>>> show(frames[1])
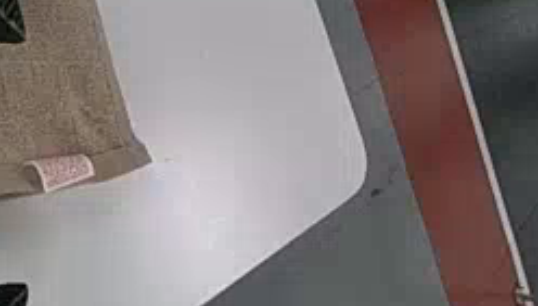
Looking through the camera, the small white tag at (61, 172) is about 24 centimetres away.
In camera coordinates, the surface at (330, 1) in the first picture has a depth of 194 centimetres.
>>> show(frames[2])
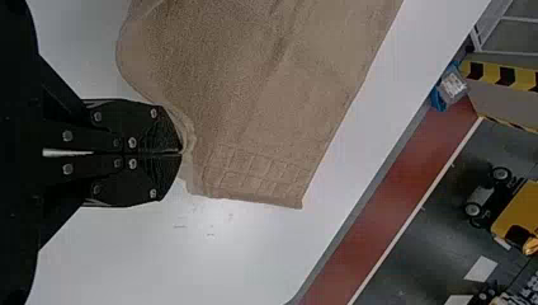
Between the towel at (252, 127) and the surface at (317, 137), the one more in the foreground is the towel at (252, 127).
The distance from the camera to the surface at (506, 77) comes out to 179 centimetres.
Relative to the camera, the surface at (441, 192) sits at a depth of 285 centimetres.
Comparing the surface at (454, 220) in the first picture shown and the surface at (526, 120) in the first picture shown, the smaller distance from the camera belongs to the surface at (454, 220) in the first picture shown.
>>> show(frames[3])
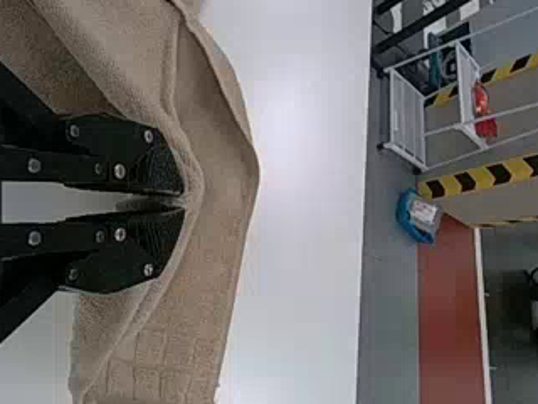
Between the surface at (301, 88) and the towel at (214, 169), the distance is 22 centimetres.
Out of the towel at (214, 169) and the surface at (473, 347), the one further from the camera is the surface at (473, 347).
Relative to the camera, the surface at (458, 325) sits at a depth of 226 centimetres.
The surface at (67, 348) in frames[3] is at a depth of 31 centimetres.
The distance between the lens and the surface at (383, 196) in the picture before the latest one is 225 centimetres.
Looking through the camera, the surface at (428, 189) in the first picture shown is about 229 centimetres away.
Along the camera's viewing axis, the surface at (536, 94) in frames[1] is 376 centimetres out.
